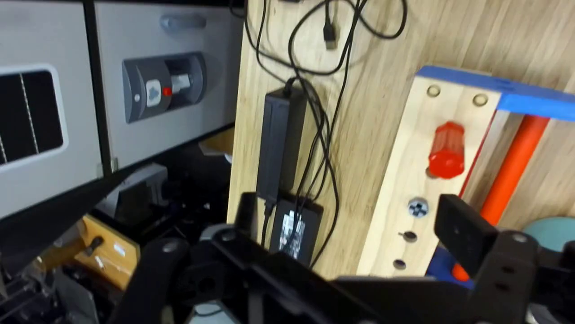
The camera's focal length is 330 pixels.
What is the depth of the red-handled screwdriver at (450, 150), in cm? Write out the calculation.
Physical size ≈ 2.3 cm
Endpoints: (431, 150), (464, 150)
Size in pixels = 464 - 431 = 33 px
Depth = focal length · physical size / size in pixels = 330 · 2.3 / 33 = 23.0 cm
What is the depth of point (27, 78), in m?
0.433
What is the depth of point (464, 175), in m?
0.301
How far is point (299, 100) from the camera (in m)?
0.458
